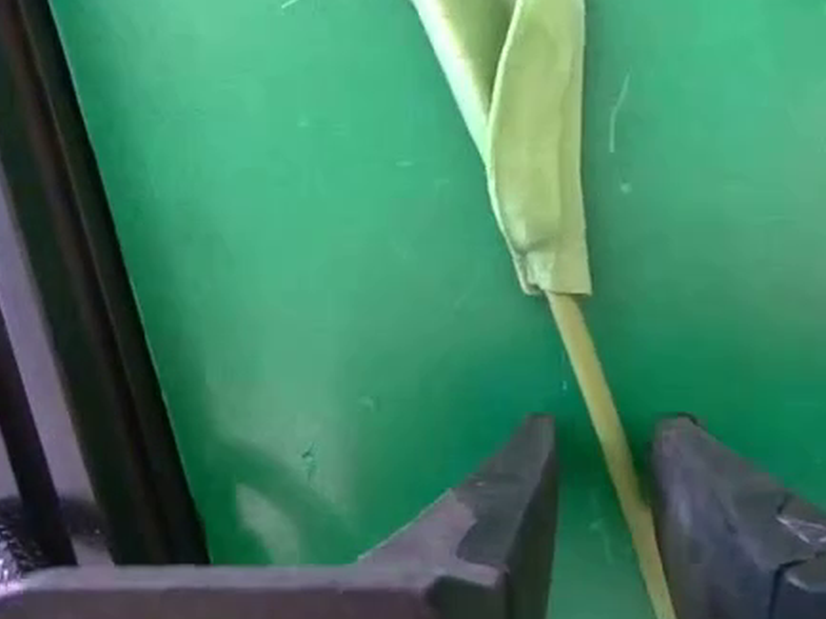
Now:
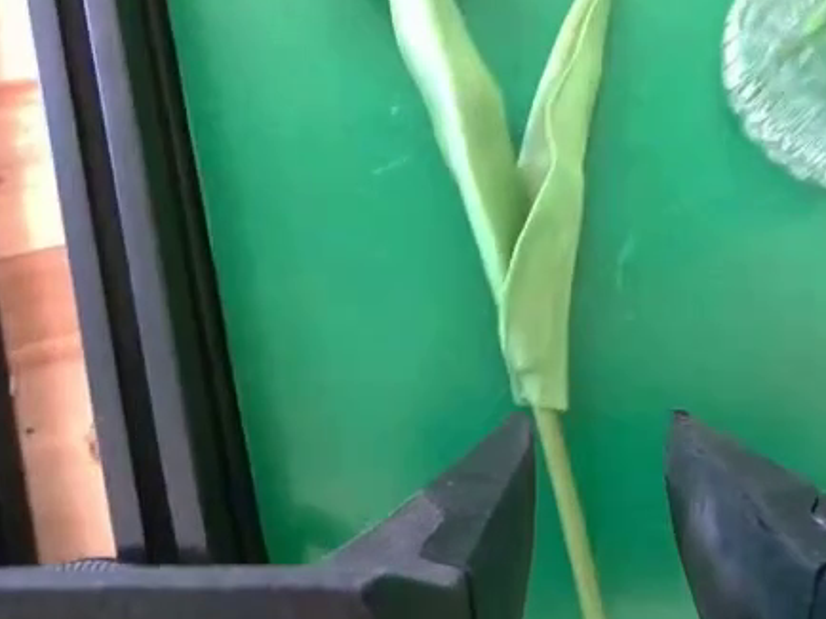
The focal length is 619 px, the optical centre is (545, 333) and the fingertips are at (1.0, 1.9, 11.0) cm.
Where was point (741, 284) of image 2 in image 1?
[781, 137]
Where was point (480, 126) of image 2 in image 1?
out of view
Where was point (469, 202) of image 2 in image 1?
[424, 12]
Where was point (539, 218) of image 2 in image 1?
[525, 31]
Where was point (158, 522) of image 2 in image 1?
[30, 461]
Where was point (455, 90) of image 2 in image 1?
out of view
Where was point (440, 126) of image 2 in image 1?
out of view
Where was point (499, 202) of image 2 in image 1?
[469, 9]
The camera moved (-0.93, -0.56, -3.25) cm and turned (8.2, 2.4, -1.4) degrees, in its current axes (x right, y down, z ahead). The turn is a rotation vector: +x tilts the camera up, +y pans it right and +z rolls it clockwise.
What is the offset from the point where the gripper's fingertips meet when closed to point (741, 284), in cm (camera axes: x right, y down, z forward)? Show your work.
In image 1: (781, 137)
Lens distortion: small
Without the rotation = (781, 137) rotated by (-8.2, -2.4, 1.4) degrees = (748, 238)
Disparity in y = 238 - 284 = -46 px
Pixels from centre = 238 - 333 = -95 px
Depth = (focal length * move down - pixels from centre * move ahead) / disparity = (619 * (-0.56) - (-95) * (-3.25)) / (-46) = (-346.64 - 308.75) / (-46) = -655.39 / (-46) = 14.2 cm
Right of the camera = (x - centre x) * depth / focal length = (741 - 545) * 14.2 / 619 = 4.5 cm
Down from the camera = (y - centre y) * depth / focal length = (284 - 333) * 14.2 / 619 = -1.1 cm
From the fingertips = (right, down, depth) - fingertips = (4.5, -1.1, 14.2) - (1.0, 1.9, 11.0) = (3.5, -3.0, 3.2) cm
If I closed now, would that point be between the fingertips? no
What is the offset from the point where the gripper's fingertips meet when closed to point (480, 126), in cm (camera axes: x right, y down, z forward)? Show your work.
In image 1: out of view, so can't triangulate
Depth by eye ≈ 12.7 cm
Right of the camera = (x - centre x) * depth / focal length = (480 - 545) * 12.7 / 619 = -1.3 cm
Down from the camera = (y - centre y) * depth / focal length = (126 - 333) * 12.7 / 619 = -4.2 cm
From the fingertips = (right, down, depth) - fingertips = (-1.3, -4.2, 12.7) - (1.0, 1.9, 11.0) = (-2.3, -6.1, 1.7) cm
If I closed now, would that point be between the fingertips? no
